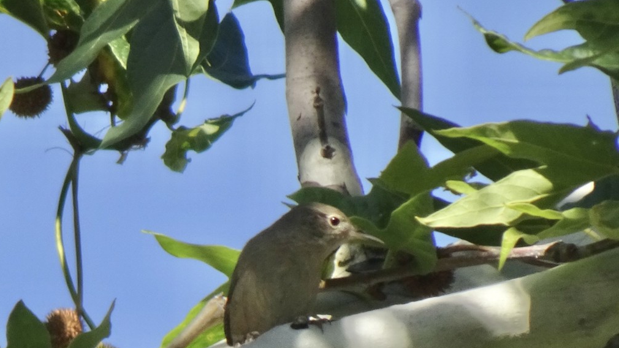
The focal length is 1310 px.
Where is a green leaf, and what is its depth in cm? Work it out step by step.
Pixel: (151, 70)
Edges: (118, 145), (171, 8)
Size in pixels = √((171 - 118)² + (145 - 8)²) = 147 px
Actual size ≈ 6.8 cm
Depth = focal length · actual size / size in pixels = 1310 · 6.8 / 147 = 60.6 cm
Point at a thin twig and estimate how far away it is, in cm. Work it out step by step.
Pixel: (78, 241)
Edges: (76, 155), (81, 314)
Size in pixels = √((81 - 76)² + (314 - 155)²) = 159 px
Actual size ≈ 7.8 cm
Depth = focal length · actual size / size in pixels = 1310 · 7.8 / 159 = 64.3 cm
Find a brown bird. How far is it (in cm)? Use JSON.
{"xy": [283, 280], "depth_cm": 56.0}
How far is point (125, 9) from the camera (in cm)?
62.7
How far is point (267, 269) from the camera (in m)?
0.57
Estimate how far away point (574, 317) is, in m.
0.46
